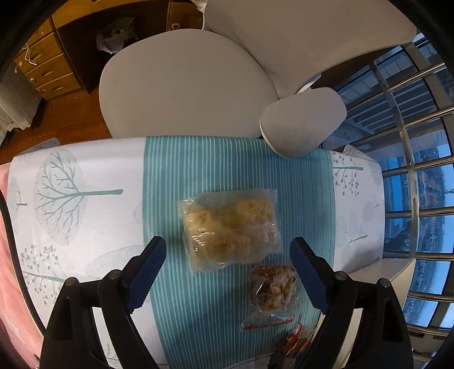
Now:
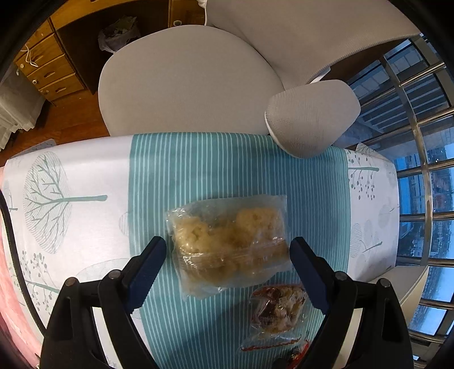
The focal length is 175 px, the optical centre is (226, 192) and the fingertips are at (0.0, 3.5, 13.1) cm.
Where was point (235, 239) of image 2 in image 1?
[234, 222]
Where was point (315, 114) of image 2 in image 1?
[304, 121]
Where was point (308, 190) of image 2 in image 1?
[295, 185]
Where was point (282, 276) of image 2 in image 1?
[275, 256]
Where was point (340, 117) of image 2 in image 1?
[326, 122]
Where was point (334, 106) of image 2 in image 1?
[321, 113]
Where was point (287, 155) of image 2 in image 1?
[277, 156]
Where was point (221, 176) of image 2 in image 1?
[222, 173]
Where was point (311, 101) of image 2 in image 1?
[300, 110]
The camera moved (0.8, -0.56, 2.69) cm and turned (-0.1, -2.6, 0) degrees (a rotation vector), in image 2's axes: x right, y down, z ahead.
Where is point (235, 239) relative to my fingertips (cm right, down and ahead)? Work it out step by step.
In image 1: (234, 222)
Lens distortion: small
Corrected for the turn = (234, 222) rotated by (0.1, 2.6, 0) degrees = (242, 222)
Parallax in y = 222 − 239 = -17 px
Pixels from centre = 222 − 192 = 30 px
Depth = (focal length × move down − pixels from centre × move ahead) ÷ parallax = (175 × (-0.56) − 30 × 2.69) ÷ (-17) = (-98 − 80.7) ÷ (-17) = -178.7 ÷ (-17) = 10.5 cm
Right of the camera = (x − centre x) × depth ÷ focal length = (235 − 226) × 10.5 ÷ 175 = 0.5 cm
Down from the camera = (y − centre y) × depth ÷ focal length = (239 − 192) × 10.5 ÷ 175 = 2.8 cm
From the fingertips = (right, down, depth) − fingertips = (0.5, 2.8, 10.5) − (0.0, 3.5, 13.1) = (0.5, -0.7, -2.6) cm
Would closing now pinch that exact spot? maybe
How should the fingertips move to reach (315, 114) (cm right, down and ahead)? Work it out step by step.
In image 1: (304, 121)
Lens distortion: too large to triangulate
Depth ≈ 13.7 cm
Right of the camera ≈ 8.4 cm
Down from the camera ≈ -7.3 cm
From the fingertips = (right, down, depth) − fingertips = (8.4, -7.3, 13.7) − (0.0, 3.5, 13.1) = (8.4, -10.8, 0.6) cm
Would closing now pinch that exact spot? no
